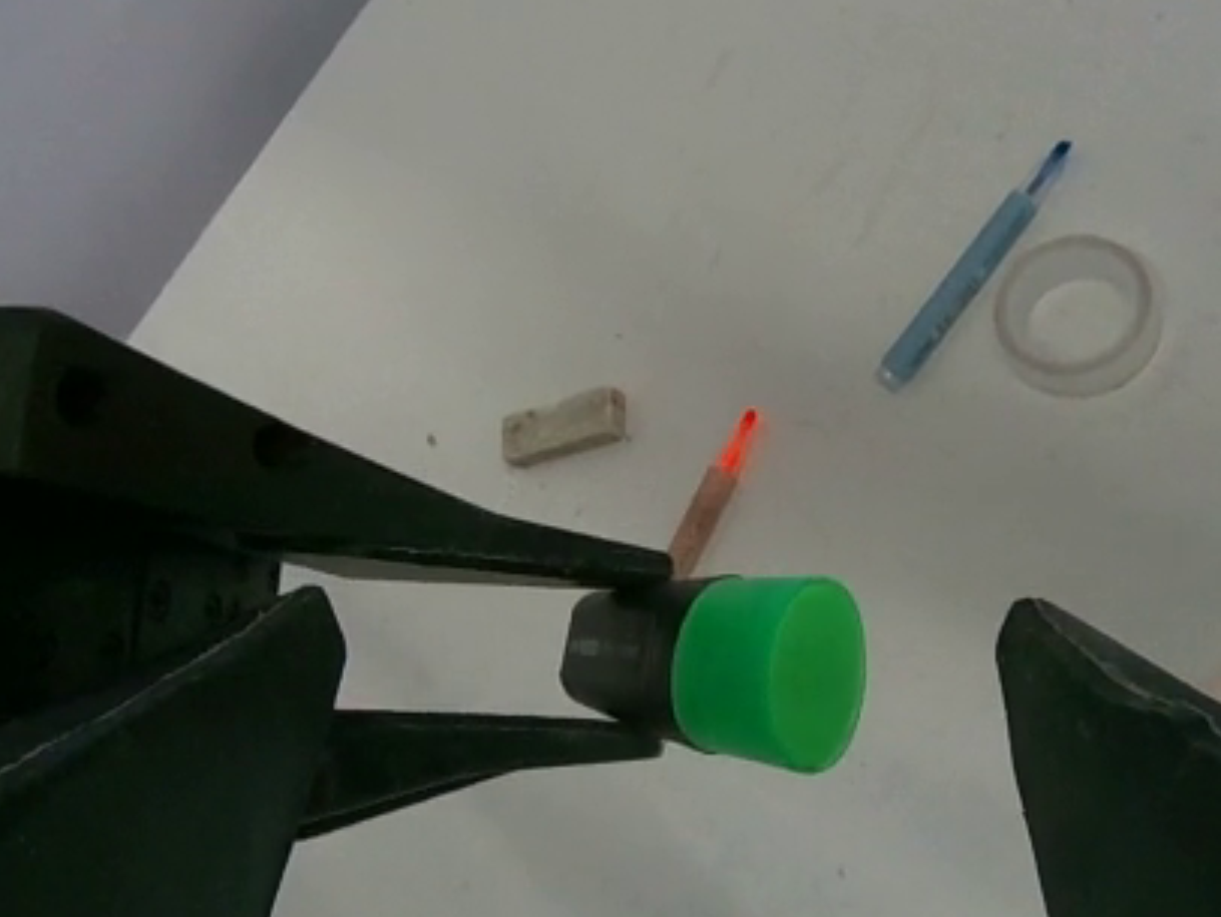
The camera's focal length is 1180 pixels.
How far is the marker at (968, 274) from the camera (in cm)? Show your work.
Real span: about 10.6 cm
Edge pixels: (884, 386), (1068, 144)
Apparent span = sqrt((1068 - 884)^2 + (386 - 144)^2) = 304 px
Distance from the camera = focal length * real span / apparent span = 1180 * 10.6 / 304 = 41.1 cm
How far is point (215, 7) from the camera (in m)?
0.650
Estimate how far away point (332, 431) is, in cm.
56.1
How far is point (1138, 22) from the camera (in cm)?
41.8
